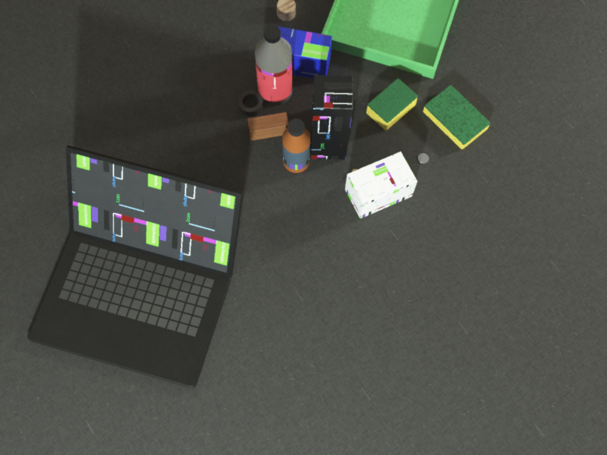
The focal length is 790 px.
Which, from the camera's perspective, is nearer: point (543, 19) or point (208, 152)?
point (208, 152)

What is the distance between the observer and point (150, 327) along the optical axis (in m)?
1.425

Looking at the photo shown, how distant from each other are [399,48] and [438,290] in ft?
1.733

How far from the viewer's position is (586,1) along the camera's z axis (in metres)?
1.697

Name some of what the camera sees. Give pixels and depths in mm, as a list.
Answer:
- sponge (391, 104): 1562 mm

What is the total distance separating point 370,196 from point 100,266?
1.699 feet

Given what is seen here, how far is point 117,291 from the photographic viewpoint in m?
1.447

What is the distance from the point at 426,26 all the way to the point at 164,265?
2.446ft

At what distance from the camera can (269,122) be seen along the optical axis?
1544 mm

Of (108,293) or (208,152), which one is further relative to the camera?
(208,152)

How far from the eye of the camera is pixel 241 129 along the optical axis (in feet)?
5.187

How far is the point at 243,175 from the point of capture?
1.545m

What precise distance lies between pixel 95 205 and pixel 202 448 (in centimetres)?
47.5

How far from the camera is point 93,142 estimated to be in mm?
1567

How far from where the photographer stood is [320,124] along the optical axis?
1.425 m

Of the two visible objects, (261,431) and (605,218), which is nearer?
(261,431)

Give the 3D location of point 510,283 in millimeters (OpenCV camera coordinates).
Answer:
(386, 106, 1472)

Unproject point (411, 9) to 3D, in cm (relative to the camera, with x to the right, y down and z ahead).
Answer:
(23.1, -46.6, 168.2)
